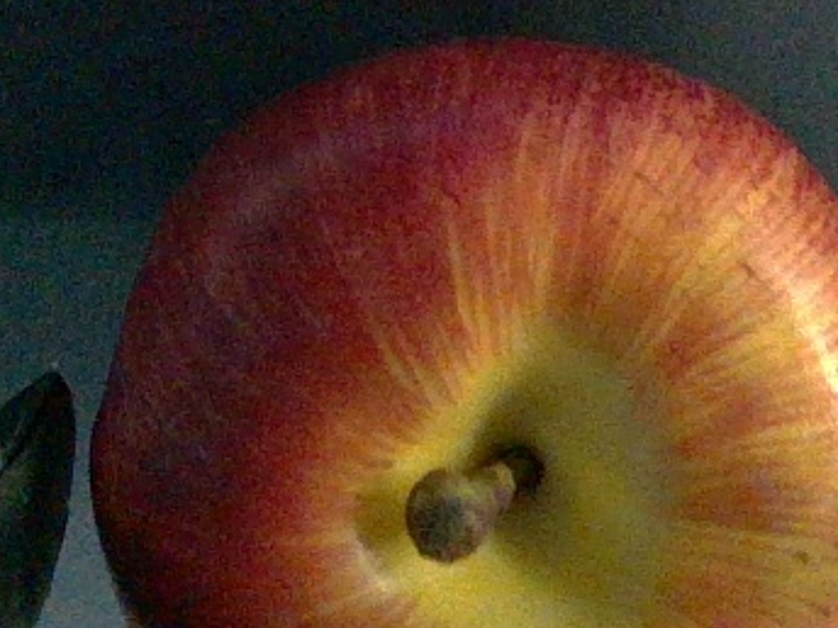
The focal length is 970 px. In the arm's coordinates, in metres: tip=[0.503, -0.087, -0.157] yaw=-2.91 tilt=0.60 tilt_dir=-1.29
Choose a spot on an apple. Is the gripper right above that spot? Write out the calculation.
Apple: pixel (347, 310)
Going straight down, the gripper lands at: (468, 416)
Gap right in the picture ≈ -0.011 m
Gap up in the picture ≈ 0.012 m
Picture right, in the arm's axes = (cos(yaw), sin(yaw)) = (cos(-2.91), sin(-2.91)) = (-0.973, -0.230)
Picture up, in the arm's axes = (-sin(yaw), cos(yaw)) = (0.230, -0.973)
Move = gap right × picture right + gap up × picture up = -0.011 × (-0.973, -0.230) + 0.012 × (0.230, -0.973) = (0.013, -0.009) m
Goal = tip + move = (0.503, -0.087) + (0.013, -0.009) = (0.516, -0.096) m
Distance to move = √(0.013² + (-0.009)²) = 0.016 m
Lined up (within 0.02 m)? 0.016 < 0.02, so yes
